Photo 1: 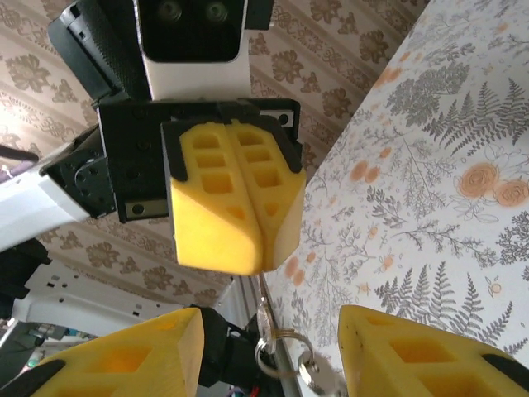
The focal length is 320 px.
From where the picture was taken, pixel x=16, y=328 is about 82 cm away.
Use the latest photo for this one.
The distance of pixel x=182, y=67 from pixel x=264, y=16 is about 4 cm.
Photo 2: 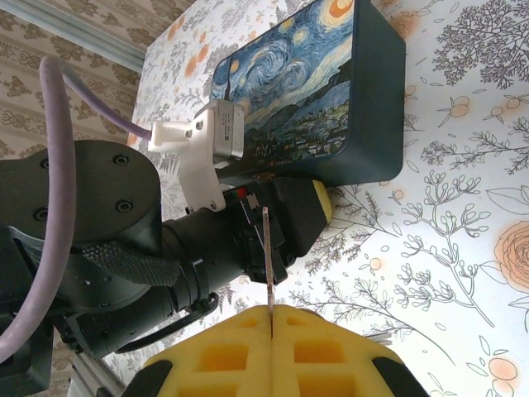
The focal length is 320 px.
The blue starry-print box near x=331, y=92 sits 21 cm from the camera.
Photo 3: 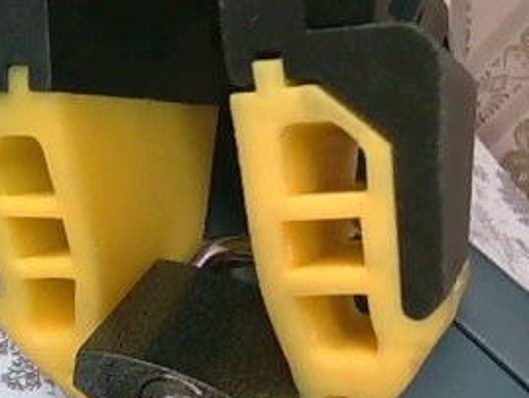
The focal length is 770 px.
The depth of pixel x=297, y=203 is 10 cm.
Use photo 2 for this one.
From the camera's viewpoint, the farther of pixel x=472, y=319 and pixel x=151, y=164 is pixel x=472, y=319.
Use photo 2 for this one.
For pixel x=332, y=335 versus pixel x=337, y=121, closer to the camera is pixel x=332, y=335.
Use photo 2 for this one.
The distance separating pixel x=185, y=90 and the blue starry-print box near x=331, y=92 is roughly 43 cm.
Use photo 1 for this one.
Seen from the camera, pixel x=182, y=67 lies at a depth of 14 cm.
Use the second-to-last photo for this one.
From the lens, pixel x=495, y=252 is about 19 cm away.
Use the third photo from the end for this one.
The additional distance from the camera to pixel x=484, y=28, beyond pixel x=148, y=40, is 30 cm.
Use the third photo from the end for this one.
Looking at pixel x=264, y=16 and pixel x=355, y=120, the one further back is pixel x=355, y=120.
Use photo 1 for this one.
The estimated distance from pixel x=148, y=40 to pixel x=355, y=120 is 56 cm.
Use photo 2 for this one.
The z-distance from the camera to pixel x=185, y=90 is 57 cm.
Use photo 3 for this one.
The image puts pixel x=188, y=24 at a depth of 13 cm.
